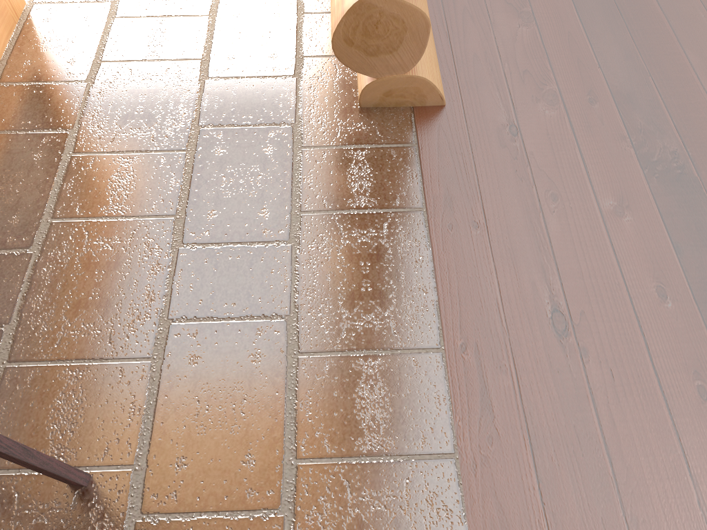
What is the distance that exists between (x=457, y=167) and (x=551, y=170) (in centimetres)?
33

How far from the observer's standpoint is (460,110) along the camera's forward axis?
7.57 feet

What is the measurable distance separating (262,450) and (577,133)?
5.14ft

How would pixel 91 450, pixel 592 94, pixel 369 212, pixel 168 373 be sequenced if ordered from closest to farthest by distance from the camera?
pixel 91 450
pixel 168 373
pixel 369 212
pixel 592 94

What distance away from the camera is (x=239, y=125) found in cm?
226

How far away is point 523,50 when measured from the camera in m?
2.51

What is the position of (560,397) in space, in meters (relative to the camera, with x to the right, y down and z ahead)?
(0.56, 0.36, 1.66)

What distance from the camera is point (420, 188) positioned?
2086 millimetres

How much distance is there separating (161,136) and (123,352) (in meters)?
0.87

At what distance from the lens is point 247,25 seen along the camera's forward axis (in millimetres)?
2614

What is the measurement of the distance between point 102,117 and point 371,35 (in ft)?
3.44

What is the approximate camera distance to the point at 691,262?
1.91 metres

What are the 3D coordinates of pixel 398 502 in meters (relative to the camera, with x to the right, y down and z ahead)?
(0.11, 0.58, 1.50)

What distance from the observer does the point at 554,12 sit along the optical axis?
2.66 meters

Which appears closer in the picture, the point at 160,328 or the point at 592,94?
the point at 160,328

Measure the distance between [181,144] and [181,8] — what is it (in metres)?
0.85

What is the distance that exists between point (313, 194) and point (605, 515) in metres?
1.27

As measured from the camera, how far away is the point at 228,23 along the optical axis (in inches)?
103

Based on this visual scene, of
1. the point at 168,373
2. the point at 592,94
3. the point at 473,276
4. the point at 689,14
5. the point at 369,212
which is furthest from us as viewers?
the point at 689,14

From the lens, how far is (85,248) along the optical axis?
6.39ft

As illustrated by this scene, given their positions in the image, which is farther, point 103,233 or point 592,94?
point 592,94

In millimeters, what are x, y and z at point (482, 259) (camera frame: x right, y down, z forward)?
(406, -18, 1919)
